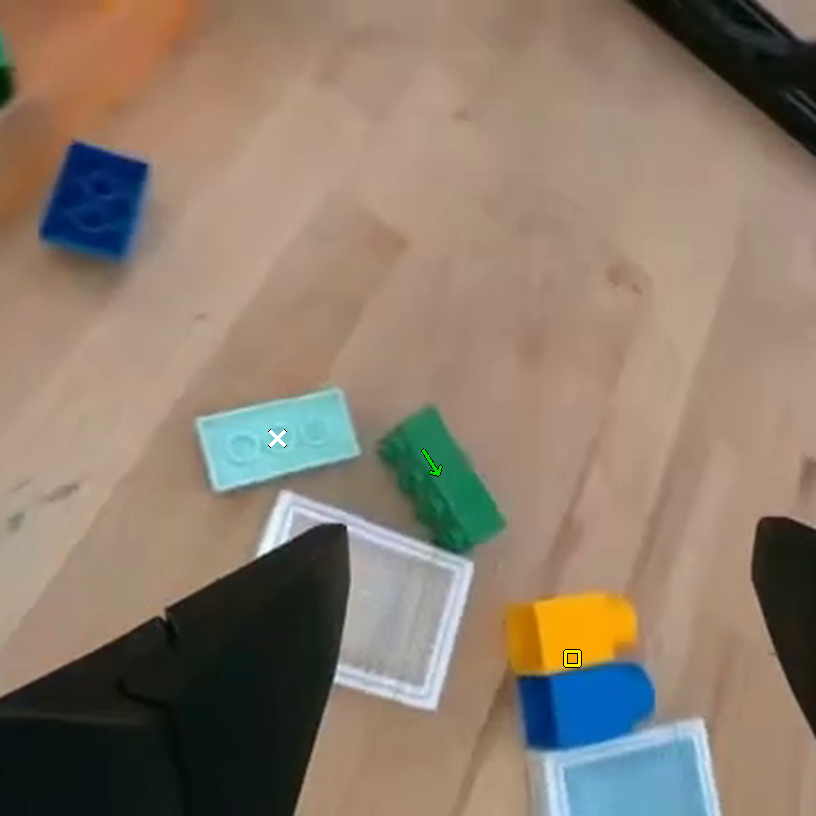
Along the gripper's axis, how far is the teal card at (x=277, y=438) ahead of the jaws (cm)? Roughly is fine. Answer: around 20 cm
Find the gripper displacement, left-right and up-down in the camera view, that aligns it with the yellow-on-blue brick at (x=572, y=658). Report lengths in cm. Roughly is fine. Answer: 3 cm right, then 15 cm down
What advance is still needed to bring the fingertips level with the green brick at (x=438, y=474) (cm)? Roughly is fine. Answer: around 20 cm
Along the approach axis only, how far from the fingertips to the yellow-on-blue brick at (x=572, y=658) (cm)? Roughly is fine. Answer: around 17 cm
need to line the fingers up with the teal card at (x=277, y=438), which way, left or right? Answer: left
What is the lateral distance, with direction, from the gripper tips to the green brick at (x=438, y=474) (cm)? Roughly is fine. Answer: 3 cm left
